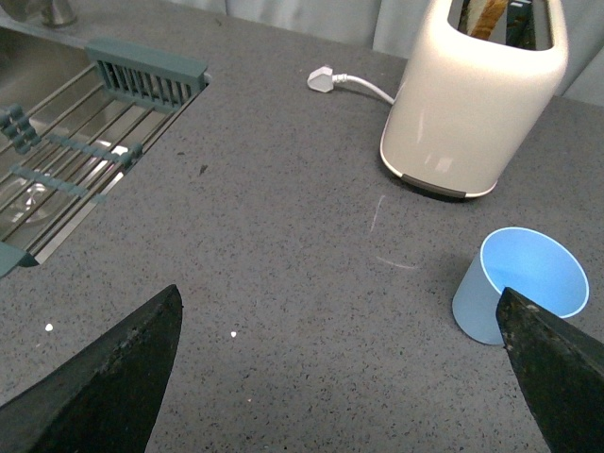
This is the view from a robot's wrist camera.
Give me the depth of pixel (524, 243).
A) 1.17 meters
B) 0.48 meters
C) 0.31 meters
D) 0.75 meters
-> C) 0.31 meters
What's the camera's distance to pixel (19, 99)?
A) 0.19 meters
B) 0.57 meters
C) 0.33 meters
D) 0.98 meters
-> B) 0.57 meters
What distance separates pixel (209, 64) from pixel (19, 99)?
A) 0.13 meters
B) 0.03 meters
C) 0.06 meters
D) 0.29 meters
-> D) 0.29 meters
Pixel (513, 362) is how far from the camera?
A) 0.09 meters
B) 0.04 meters
C) 0.02 meters
D) 0.06 meters
-> A) 0.09 meters
Guess how far pixel (575, 233) is from the lens.
A) 0.68 meters
B) 0.15 meters
C) 0.41 meters
D) 0.25 meters
-> C) 0.41 meters
Need the farther of pixel (209, 64) and pixel (359, 160) from the camera.
A) pixel (359, 160)
B) pixel (209, 64)
-> B) pixel (209, 64)
Pixel (524, 243) from pixel (359, 160), distance?
A) 0.45 meters
B) 0.21 meters
C) 0.10 meters
-> B) 0.21 meters
What's the camera's distance to pixel (161, 173)?
A) 0.43 meters
B) 0.85 meters
C) 0.22 meters
-> A) 0.43 meters
